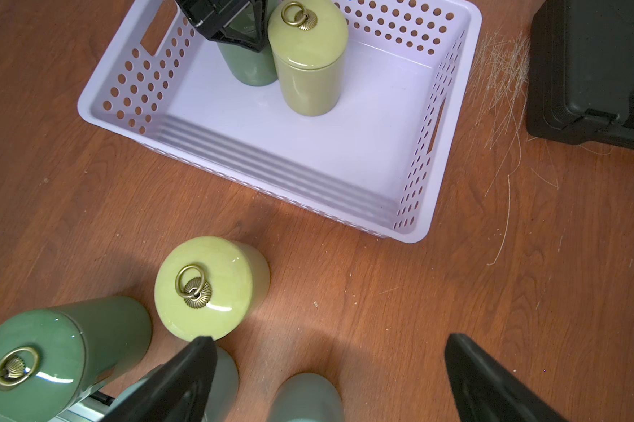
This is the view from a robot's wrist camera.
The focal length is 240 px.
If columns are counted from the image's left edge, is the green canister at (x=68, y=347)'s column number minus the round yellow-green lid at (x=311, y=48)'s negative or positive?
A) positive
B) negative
B) negative
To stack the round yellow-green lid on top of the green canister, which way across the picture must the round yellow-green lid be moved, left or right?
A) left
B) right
A) left
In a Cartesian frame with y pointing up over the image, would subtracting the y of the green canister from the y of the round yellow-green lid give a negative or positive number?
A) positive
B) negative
A) positive
